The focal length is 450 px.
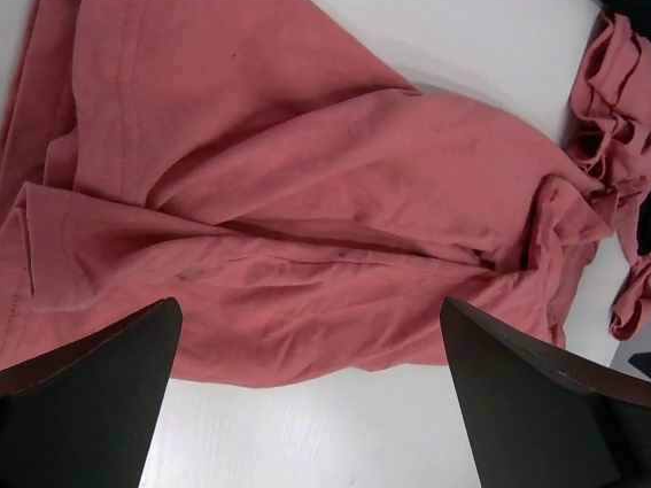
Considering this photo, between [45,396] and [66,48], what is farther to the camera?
[66,48]

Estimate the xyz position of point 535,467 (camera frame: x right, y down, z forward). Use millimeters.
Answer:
(41, 44, 87)

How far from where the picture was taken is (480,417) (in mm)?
116

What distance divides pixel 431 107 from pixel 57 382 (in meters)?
0.24

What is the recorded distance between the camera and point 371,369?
335 millimetres

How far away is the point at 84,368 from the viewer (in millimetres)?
88

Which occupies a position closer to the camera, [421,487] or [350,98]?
[350,98]

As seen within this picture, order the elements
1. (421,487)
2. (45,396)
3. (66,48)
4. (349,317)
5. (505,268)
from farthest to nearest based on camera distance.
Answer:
(421,487) > (505,268) > (349,317) > (66,48) > (45,396)

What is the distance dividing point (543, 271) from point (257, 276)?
288 millimetres

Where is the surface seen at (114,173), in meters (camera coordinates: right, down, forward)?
(-0.081, -0.027, 0.170)

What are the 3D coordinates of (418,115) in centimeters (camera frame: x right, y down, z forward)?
(5.3, -7.3, 26.0)

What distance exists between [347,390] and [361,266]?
124mm

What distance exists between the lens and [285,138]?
0.21 metres

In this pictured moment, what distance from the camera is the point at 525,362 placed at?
92 mm

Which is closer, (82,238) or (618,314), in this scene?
(82,238)

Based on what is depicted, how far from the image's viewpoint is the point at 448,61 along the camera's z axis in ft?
1.02

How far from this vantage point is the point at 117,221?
0.17 metres

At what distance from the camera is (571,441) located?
75mm

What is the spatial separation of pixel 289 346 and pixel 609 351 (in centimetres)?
72.9

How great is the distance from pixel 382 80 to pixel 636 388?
0.22 m

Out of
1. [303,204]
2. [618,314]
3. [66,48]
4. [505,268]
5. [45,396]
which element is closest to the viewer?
[45,396]

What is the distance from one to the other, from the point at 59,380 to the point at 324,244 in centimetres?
20.4

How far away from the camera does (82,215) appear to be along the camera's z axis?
16.3cm
